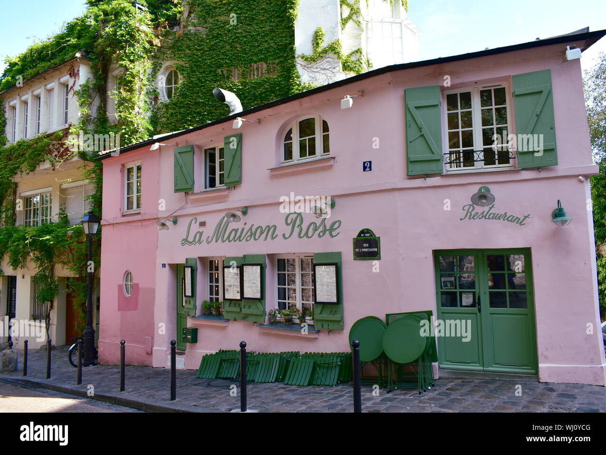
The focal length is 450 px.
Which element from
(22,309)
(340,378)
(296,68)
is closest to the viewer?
(340,378)

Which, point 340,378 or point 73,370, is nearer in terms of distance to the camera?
point 340,378

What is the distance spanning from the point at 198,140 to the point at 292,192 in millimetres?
3277

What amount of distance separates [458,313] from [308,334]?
2.75 metres

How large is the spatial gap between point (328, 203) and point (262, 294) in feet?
7.86

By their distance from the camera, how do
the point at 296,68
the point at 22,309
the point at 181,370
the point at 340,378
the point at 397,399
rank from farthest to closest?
1. the point at 22,309
2. the point at 296,68
3. the point at 181,370
4. the point at 340,378
5. the point at 397,399

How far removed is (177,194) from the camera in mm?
11297

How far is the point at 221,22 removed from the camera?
14959mm

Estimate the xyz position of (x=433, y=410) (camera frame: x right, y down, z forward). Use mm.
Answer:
(1717, 2396, 5859)

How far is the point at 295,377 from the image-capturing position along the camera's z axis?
314 inches

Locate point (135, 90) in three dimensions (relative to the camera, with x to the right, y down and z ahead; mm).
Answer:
(-5459, -4457, 14597)

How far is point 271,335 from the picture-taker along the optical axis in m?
9.11

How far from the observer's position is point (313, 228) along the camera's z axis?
8.62 meters

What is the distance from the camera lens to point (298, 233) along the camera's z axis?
349 inches

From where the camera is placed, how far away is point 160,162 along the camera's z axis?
11.8 meters

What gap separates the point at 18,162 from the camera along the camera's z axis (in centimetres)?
1704

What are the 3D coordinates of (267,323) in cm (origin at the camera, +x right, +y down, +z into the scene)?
(-74, 198, 925)

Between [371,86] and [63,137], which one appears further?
[63,137]

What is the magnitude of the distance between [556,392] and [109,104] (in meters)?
15.0

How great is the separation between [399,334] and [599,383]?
297cm

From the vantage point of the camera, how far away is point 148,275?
11.8 meters

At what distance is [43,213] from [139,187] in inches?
285

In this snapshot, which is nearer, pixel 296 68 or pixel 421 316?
pixel 421 316
